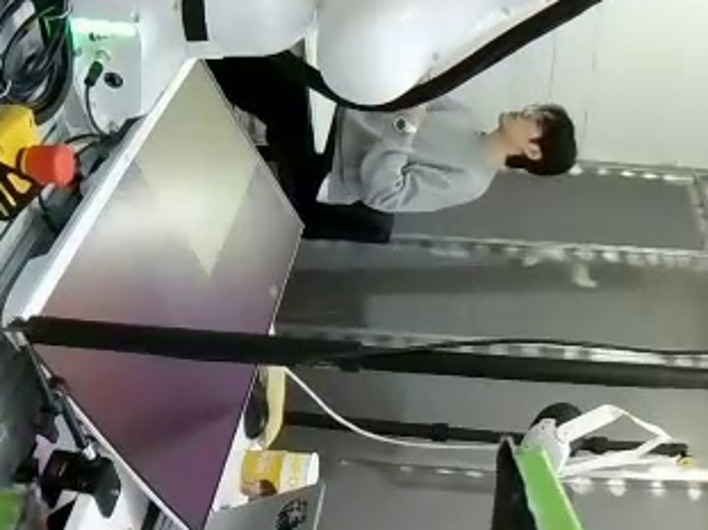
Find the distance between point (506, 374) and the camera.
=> 59 centimeters
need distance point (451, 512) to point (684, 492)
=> 91 centimeters
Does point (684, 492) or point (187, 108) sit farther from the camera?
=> point (684, 492)
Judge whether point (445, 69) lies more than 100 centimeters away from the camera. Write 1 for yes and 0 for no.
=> 0
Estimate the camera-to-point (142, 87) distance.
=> 90 centimeters
